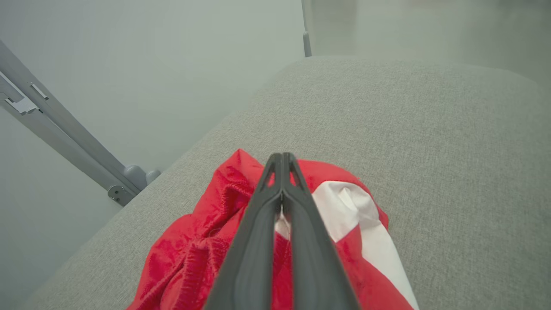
How much distance separates the camera from the spot at pixel 169,84? Round it. -> 59 centimetres.
So how far away from us is the spot at pixel 477,281 in this picture? Round it. -> 15 centimetres.
So how far away from us is the spot at pixel 95,269 in this picture? Round it. -> 23 centimetres.
